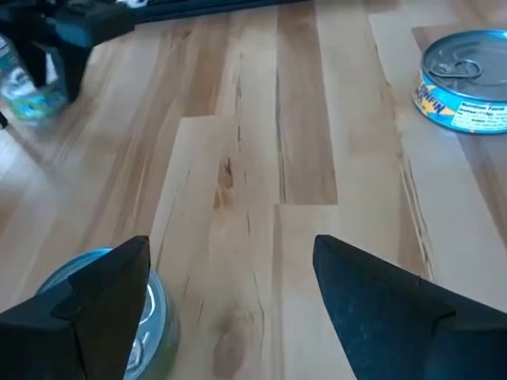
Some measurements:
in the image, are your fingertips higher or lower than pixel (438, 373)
In the image, the fingertips appear higher than pixel (438, 373).
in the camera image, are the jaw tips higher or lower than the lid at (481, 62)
The jaw tips are lower in the camera image.
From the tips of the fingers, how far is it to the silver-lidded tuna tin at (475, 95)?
Around 23.0 centimeters, I'd say.
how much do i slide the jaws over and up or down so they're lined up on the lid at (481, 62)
Approximately 19.2 centimeters right and 6.0 centimeters up.
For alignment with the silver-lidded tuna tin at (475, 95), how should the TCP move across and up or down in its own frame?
You'd move 17.5 centimeters right and 3.9 centimeters up.
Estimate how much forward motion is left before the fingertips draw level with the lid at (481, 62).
I'd say 17.1 centimeters.
